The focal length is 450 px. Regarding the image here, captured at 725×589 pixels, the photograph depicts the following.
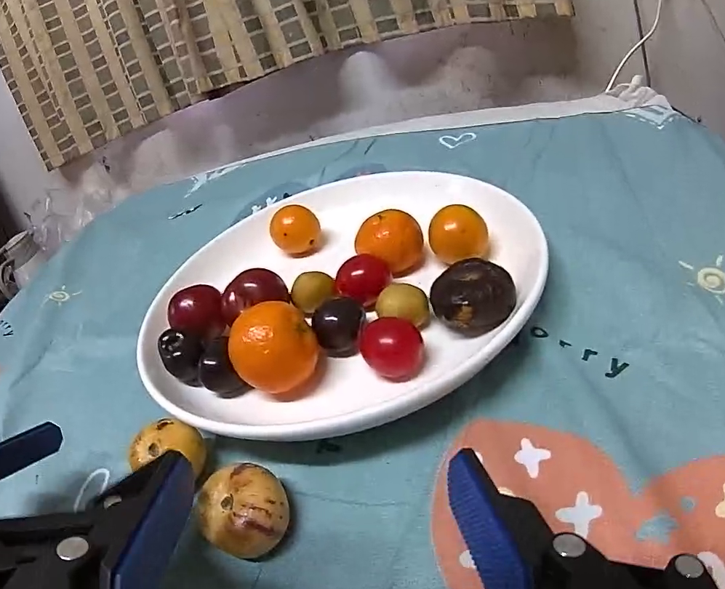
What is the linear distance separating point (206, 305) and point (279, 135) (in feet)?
3.035

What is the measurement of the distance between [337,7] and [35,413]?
3.133 feet

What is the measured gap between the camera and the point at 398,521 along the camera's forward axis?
158mm

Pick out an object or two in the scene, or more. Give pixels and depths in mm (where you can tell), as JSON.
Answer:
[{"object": "white oval plate", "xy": [519, 297]}, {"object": "large orange", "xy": [273, 346], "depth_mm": 205}]

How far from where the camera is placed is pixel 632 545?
0.392 feet

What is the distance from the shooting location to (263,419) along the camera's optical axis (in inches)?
8.45

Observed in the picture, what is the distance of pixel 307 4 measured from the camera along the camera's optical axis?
0.803 m

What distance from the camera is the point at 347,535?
158 millimetres

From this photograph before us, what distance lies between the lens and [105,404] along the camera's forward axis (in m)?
0.266

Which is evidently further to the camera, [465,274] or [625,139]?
[625,139]

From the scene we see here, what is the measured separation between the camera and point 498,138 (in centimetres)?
44.4

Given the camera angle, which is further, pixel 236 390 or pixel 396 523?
pixel 236 390

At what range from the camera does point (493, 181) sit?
0.367 m

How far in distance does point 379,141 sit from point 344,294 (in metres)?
0.327

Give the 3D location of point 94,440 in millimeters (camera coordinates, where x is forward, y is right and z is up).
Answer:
(240, -173, -91)

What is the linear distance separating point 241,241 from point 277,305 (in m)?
0.155

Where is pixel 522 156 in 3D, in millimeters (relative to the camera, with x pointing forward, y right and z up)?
(392, 152, 132)

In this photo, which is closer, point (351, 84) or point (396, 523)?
point (396, 523)
